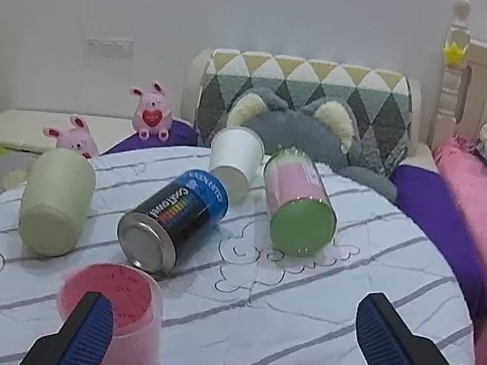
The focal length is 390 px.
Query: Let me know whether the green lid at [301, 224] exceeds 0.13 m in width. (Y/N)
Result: N.
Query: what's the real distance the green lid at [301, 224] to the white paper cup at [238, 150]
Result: 0.155 m
